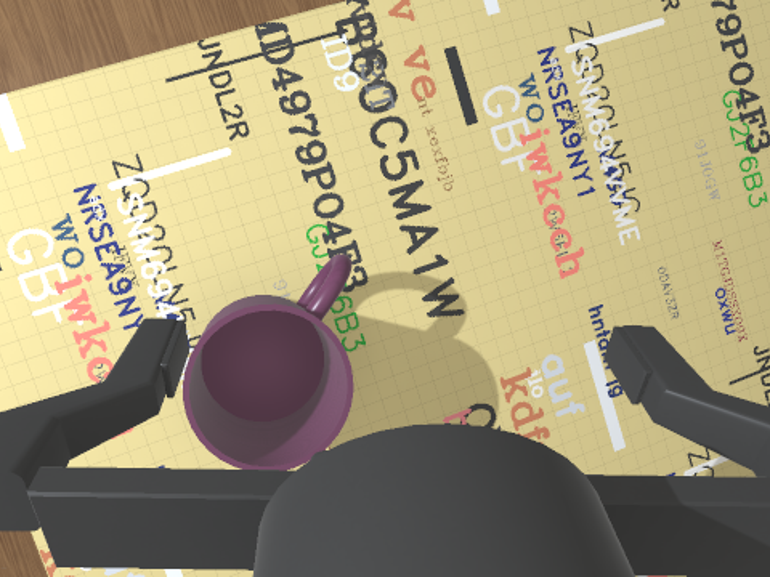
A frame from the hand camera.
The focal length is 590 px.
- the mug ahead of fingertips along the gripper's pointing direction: 15.8 cm
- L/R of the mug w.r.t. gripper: left
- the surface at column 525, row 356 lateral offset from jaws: 10.9 cm right
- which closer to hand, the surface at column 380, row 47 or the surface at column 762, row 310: the surface at column 380, row 47
